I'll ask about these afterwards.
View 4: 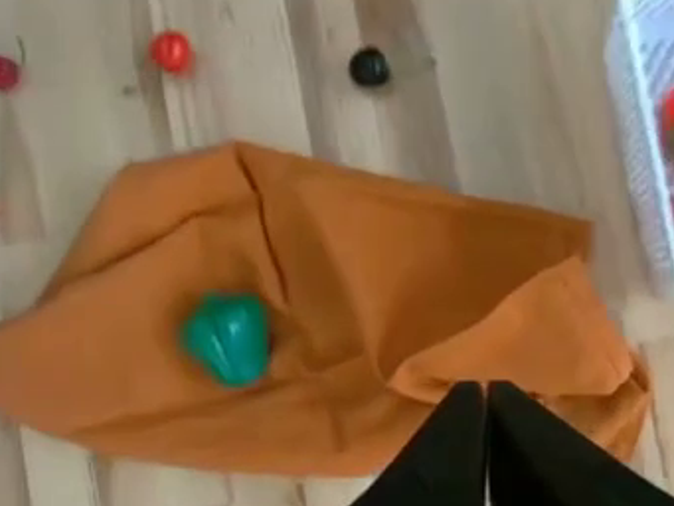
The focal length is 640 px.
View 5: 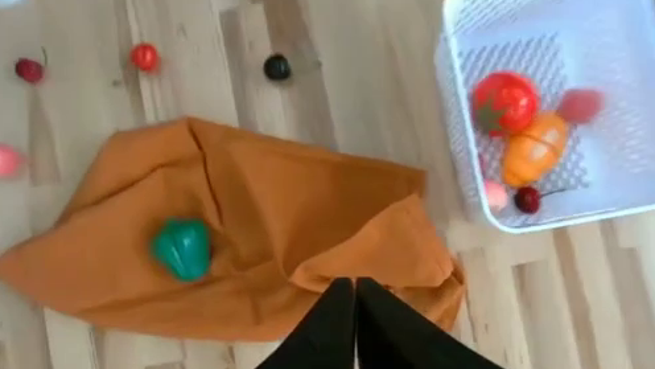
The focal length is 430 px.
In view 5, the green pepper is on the left.
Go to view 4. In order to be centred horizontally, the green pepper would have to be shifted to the right.
